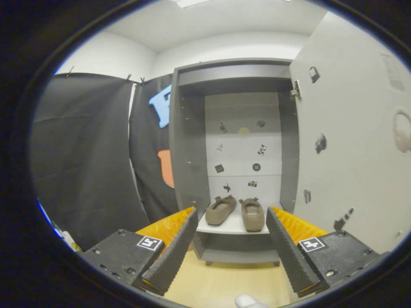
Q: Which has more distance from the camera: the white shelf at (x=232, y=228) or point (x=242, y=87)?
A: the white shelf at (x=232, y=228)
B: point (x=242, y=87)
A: B
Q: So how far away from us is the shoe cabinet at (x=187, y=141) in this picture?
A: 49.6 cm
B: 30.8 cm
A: A
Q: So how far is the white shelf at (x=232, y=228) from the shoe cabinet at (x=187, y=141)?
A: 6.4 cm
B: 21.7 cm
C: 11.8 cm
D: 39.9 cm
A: D
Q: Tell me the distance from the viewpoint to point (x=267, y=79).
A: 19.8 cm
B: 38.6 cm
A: B
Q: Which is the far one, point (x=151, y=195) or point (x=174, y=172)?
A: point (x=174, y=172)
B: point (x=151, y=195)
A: B
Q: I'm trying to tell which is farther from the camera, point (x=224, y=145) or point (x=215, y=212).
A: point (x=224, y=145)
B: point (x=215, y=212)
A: A
